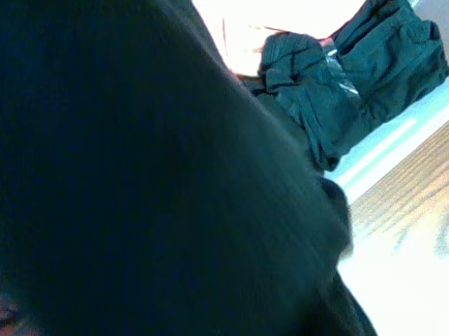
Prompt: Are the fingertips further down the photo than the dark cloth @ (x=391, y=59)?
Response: Yes

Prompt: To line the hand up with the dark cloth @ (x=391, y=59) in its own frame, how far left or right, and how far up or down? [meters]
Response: Right by 0.142 meters, up by 0.026 meters

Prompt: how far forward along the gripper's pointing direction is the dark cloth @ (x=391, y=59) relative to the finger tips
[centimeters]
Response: Approx. 26.0 centimeters

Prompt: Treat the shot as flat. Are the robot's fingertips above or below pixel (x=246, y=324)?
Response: Above

